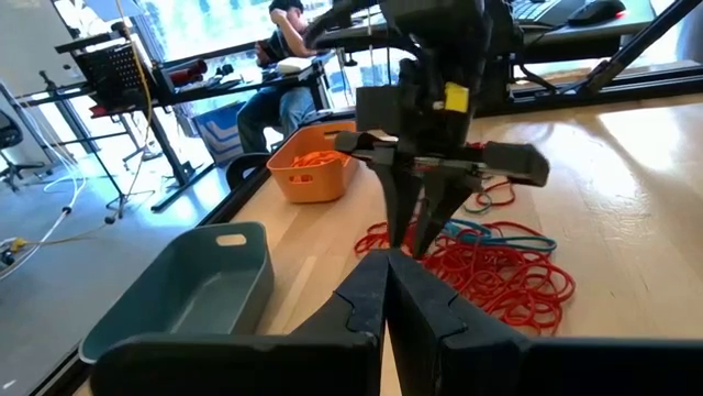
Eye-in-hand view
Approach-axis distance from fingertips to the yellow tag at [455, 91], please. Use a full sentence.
The remaining forward travel before the fingers are even with the yellow tag at [455, 91] is 15.6 cm.
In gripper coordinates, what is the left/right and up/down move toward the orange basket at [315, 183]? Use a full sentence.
Aligning the claw with the orange basket at [315, 183] in the gripper's frame takes 6.1 cm to the left and 7.8 cm down.
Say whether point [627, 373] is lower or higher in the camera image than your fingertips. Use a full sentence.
In the camera image, point [627, 373] appears lower than the fingertips.
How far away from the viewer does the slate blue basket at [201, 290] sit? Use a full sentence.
Along the camera's viewing axis, the slate blue basket at [201, 290] is 36.7 cm out.
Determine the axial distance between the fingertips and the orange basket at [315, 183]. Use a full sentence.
Along the gripper's pointing direction, the orange basket at [315, 183] lies ahead of the fingertips by 34.1 cm.
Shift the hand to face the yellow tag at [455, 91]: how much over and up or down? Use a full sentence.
To line the gripper up with the yellow tag at [455, 91], it should move 5.8 cm to the right and 4.3 cm up.
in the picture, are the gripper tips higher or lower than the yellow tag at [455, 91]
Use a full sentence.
In the picture, the gripper tips appear lower than the yellow tag at [455, 91].
